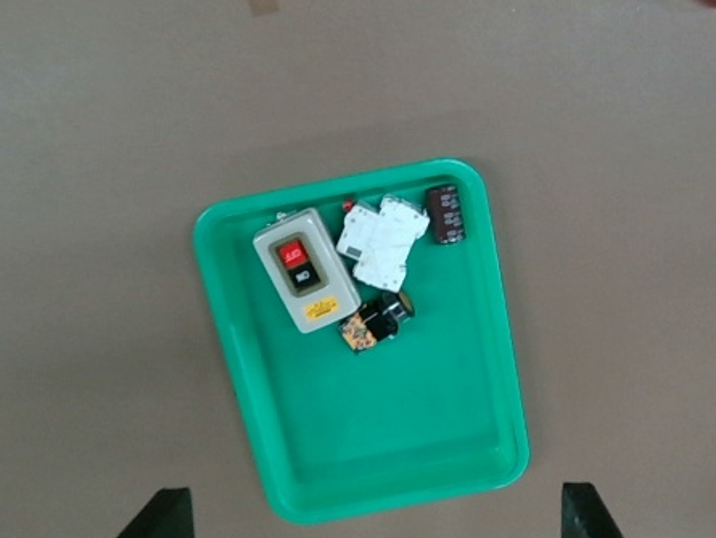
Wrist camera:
The green tray located at (x=385, y=417) appears at a camera distance of 62.8 centimetres.
From where the picture was taken, pixel (x=12, y=310) is about 62.1 centimetres away.
Of pixel (x=555, y=358) and pixel (x=663, y=63), the more distant from the viewpoint is pixel (x=555, y=358).
The distance between the camera and pixel (x=583, y=305) comes out to 58.8 centimetres.
Measured from the camera, pixel (x=348, y=351) is 61.1 centimetres away.
